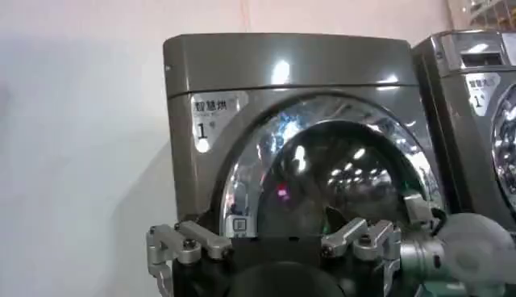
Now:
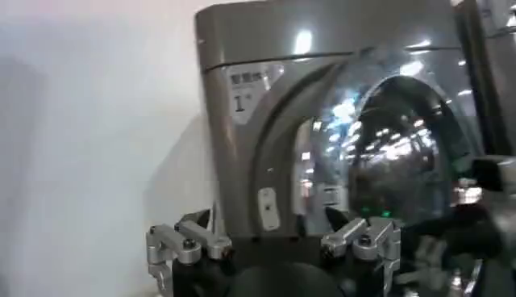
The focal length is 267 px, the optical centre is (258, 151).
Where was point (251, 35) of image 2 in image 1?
[217, 65]
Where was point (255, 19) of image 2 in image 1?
[223, 50]
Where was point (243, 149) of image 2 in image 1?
[204, 177]
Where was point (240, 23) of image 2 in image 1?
[208, 53]
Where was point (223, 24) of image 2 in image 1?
[191, 53]
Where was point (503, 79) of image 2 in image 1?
[456, 116]
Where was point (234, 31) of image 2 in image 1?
[201, 60]
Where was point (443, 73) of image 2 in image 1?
[402, 109]
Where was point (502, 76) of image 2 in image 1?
[455, 113]
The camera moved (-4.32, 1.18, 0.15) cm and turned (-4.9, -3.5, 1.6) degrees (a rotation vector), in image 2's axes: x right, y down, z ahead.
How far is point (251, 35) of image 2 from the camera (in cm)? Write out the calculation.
Match in image 1: (217, 65)
Lens distortion: small
With the camera's turn undone = (217, 65) rotated by (4.9, 3.5, -1.6) degrees = (230, 41)
Disparity in x = 230 - 251 = -21 px
Pixels from centre = 230 - 258 = -28 px
Depth = (focal length · move right - pixels from centre · move ahead) / disparity = (267 · (-4.32) - (-28) · 0.15) / (-21) = (-1153.44 - (-4.2)) / (-21) = -1149.24 / (-21) = 54.7 cm
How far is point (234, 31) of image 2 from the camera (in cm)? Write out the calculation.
Match in image 1: (201, 60)
Lens distortion: small
With the camera's turn undone = (201, 60) rotated by (4.9, 3.5, -1.6) degrees = (213, 36)
Disparity in x = 213 - 234 = -21 px
Pixels from centre = 213 - 258 = -45 px
Depth = (focal length · move right - pixels from centre · move ahead) / disparity = (267 · (-4.32) - (-45) · 0.15) / (-21) = (-1153.44 - (-6.75)) / (-21) = -1146.69 / (-21) = 54.6 cm
